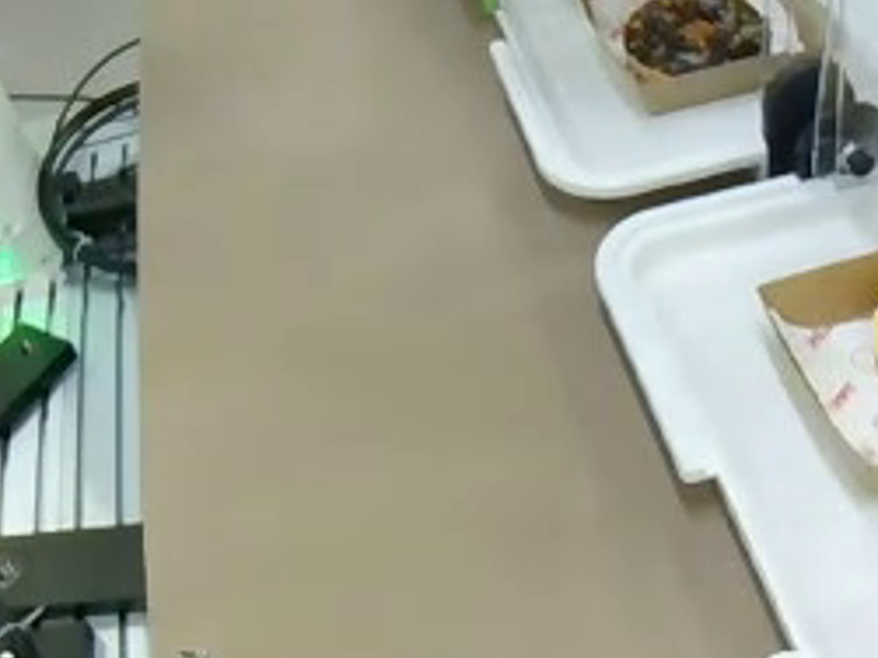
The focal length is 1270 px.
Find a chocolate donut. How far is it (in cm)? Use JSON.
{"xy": [687, 33], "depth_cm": 80.5}
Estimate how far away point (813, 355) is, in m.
0.616
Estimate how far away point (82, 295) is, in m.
0.975
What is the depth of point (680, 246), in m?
0.676
